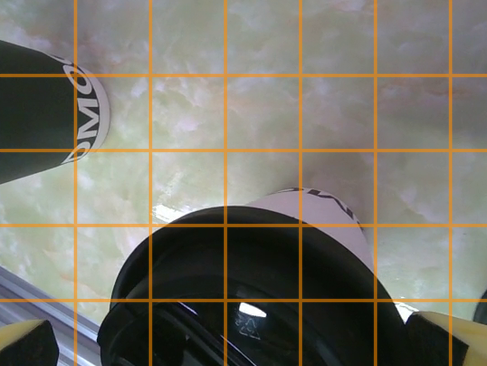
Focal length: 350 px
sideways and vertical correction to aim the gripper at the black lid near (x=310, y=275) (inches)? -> 0.7 in to the right and 0.8 in up
